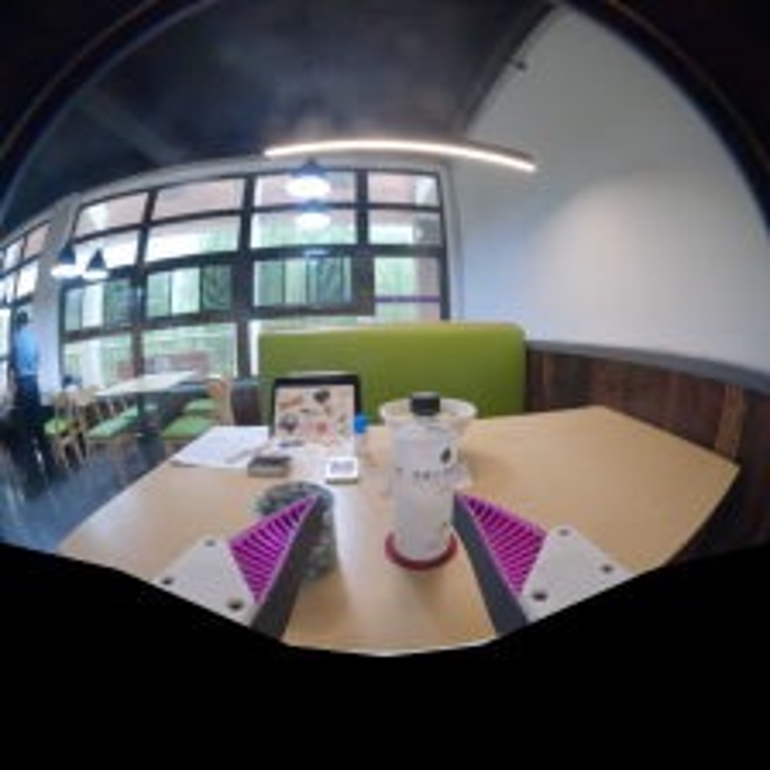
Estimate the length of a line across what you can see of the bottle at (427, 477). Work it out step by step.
Actual span ≈ 5.6 cm
Endpoints: (393, 477), (452, 477)
Span in pixels = 452 − 393 = 59 px
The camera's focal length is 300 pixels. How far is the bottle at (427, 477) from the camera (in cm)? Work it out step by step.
Depth = focal length × actual span / span in pixels = 300 × 5.6 / 59 = 28.5 cm
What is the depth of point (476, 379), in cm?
144.3
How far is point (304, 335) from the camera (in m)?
1.347
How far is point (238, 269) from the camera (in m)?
2.777
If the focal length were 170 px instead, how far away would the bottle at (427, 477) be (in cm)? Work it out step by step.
Depth = focal length × actual span / span in pixels = 170 × 5.6 / 59 = 16.1 cm
